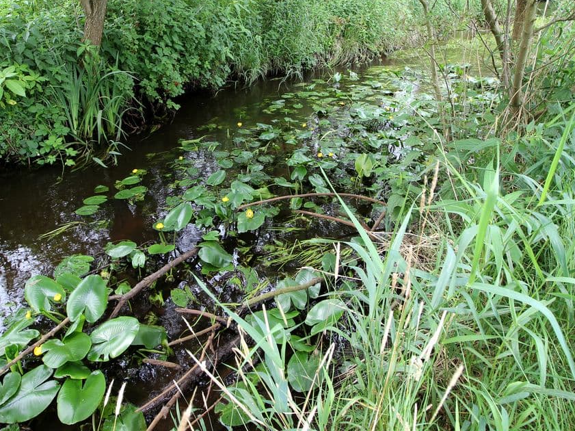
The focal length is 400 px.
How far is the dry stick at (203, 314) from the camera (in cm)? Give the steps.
Edges: (176, 307), (230, 322)
Physical size ≈ 26.0 cm
Apparent size = √((230 − 176)² + (322 − 307)²) = 56 px
Distance = focal length × physical size ÷ apparent size = 400 × 26.0 ÷ 56 = 185.7 cm
